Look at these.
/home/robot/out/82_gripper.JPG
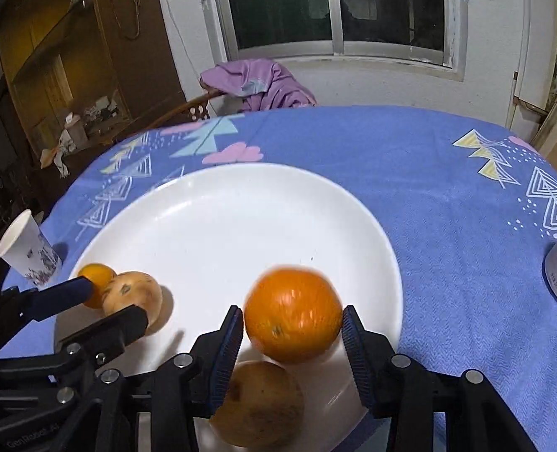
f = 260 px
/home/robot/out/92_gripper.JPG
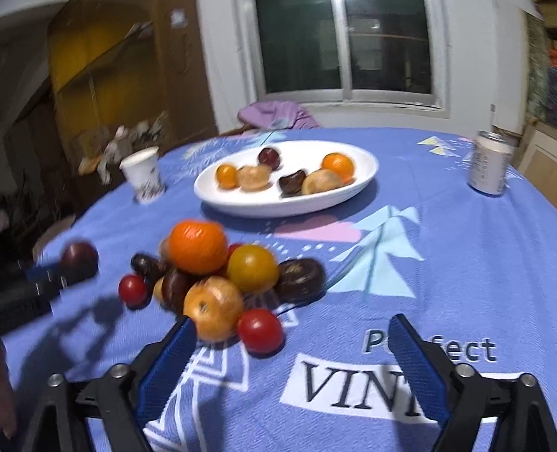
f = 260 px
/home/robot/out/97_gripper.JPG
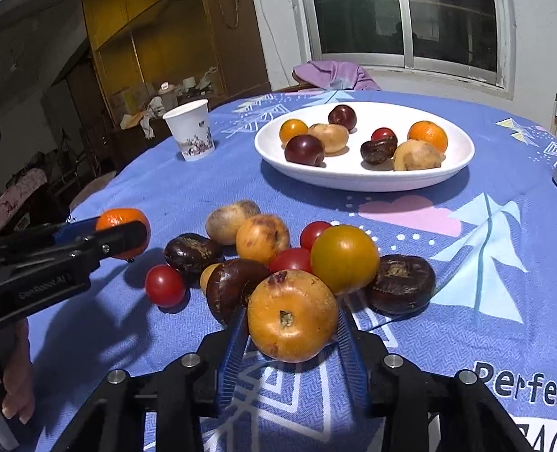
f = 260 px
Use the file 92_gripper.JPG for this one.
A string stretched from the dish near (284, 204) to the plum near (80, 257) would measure 197 mm.
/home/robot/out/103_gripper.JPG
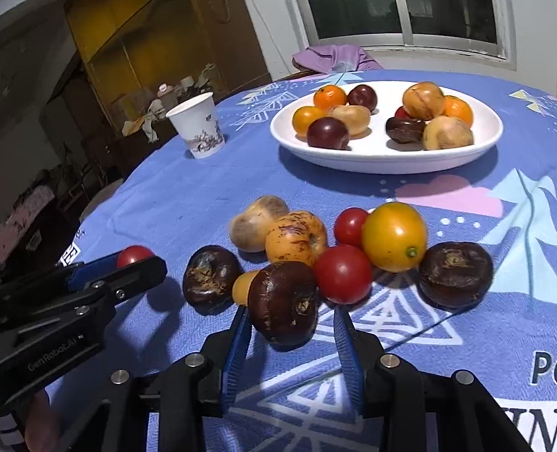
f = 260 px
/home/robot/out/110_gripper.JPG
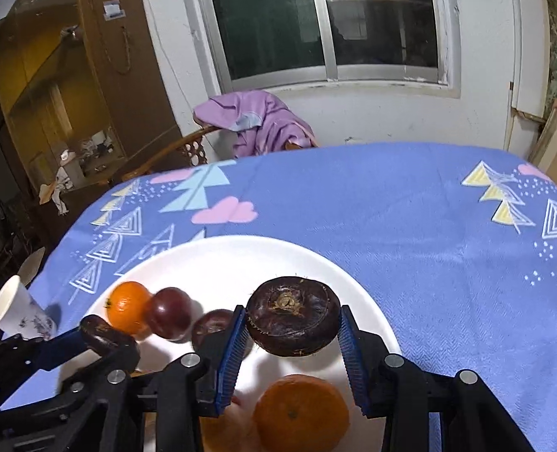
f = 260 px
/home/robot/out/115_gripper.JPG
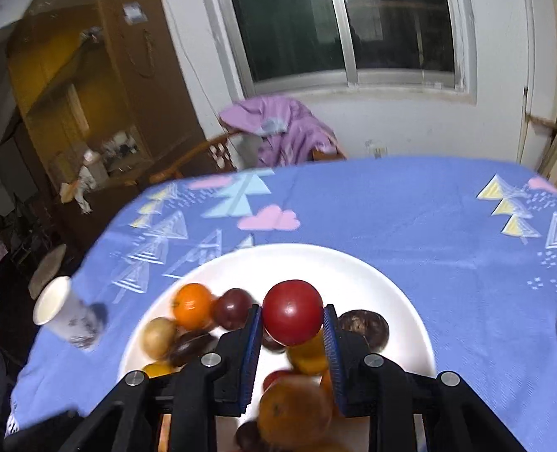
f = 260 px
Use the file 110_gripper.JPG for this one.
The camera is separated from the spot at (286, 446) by 83 mm.
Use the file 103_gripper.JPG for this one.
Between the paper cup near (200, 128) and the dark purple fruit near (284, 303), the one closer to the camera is the dark purple fruit.
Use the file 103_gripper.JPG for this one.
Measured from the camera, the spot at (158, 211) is 281 mm away.
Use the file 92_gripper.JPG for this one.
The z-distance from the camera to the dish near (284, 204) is 257 mm.
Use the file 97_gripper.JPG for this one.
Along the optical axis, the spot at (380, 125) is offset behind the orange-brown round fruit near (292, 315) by 234 mm.
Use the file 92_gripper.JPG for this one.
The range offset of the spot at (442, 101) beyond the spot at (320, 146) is 694 mm.
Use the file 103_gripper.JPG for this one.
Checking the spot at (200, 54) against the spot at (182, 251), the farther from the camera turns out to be the spot at (200, 54).
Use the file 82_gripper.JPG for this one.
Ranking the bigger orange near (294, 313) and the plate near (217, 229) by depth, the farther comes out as the plate.
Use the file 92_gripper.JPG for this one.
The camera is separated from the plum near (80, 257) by 162 mm.
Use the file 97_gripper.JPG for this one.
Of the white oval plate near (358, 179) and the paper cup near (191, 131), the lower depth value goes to the white oval plate.
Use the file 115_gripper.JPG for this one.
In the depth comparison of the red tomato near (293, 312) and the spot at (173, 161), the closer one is the red tomato near (293, 312).
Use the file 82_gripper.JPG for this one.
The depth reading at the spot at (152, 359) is 144 mm.
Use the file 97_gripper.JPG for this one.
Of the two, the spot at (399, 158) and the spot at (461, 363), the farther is the spot at (399, 158).
